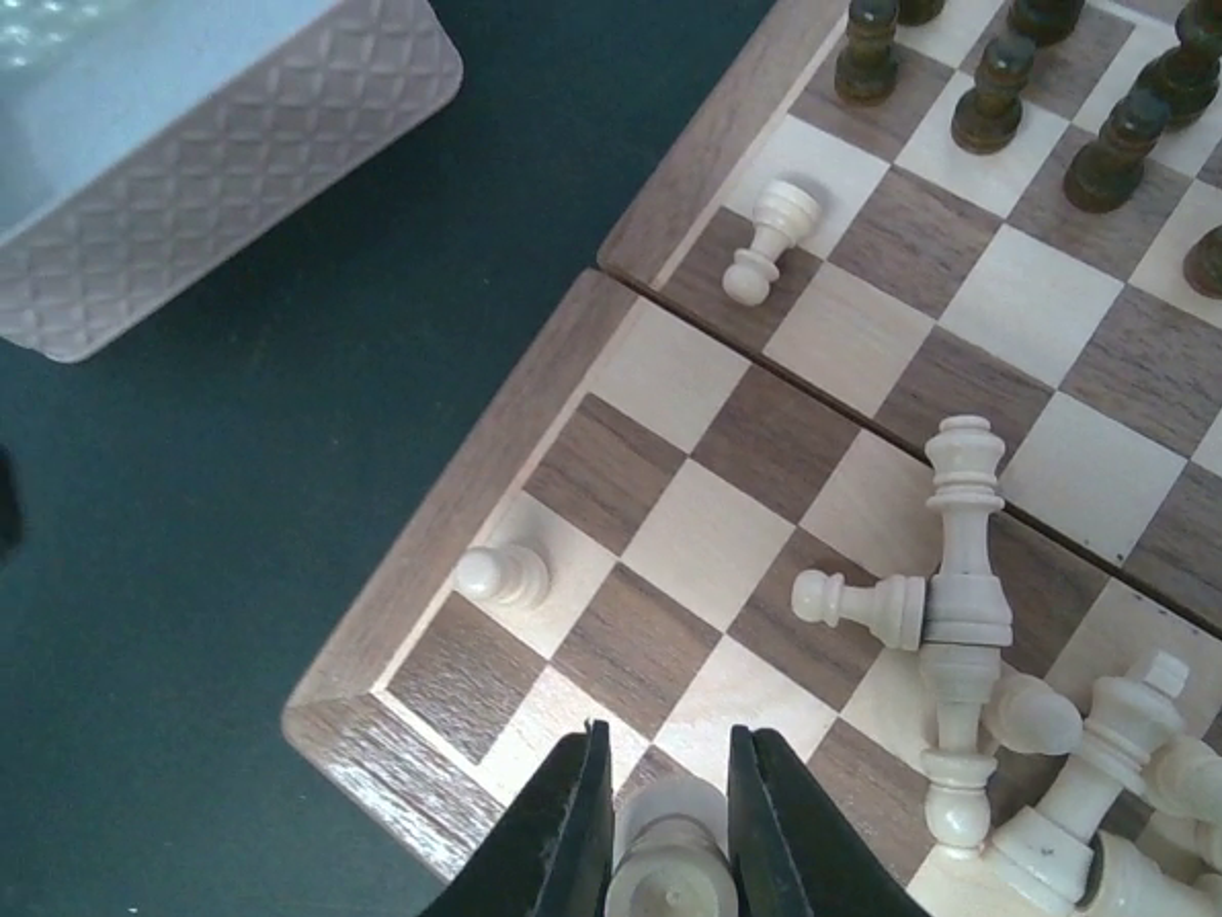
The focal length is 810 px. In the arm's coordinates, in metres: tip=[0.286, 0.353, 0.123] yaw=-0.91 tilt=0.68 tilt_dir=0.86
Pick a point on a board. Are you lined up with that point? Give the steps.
Board: pixel (950, 288)
Going straight down, the gripper lands at: (671, 774)
Gap right in the picture ≈ 0.053 m
Gap up in the picture ≈ 0.099 m
Picture right, in the arm's axes = (cos(yaw), sin(yaw)) = (cos(-0.91), sin(-0.91)) = (0.614, -0.790)
Picture up, in the arm's axes = (-sin(yaw), cos(yaw)) = (0.790, 0.614)
Move = gap right × picture right + gap up × picture up = 0.053 × (0.614, -0.790) + 0.099 × (0.790, 0.614) = (0.111, 0.019) m
New position = tip + move = (0.286, 0.353) + (0.111, 0.019) = (0.397, 0.372) m
Distance to move = √(0.111² + 0.019²) = 0.113 m
Lined up (within 0.02 m)? 0.113 ≥ 0.02, so no
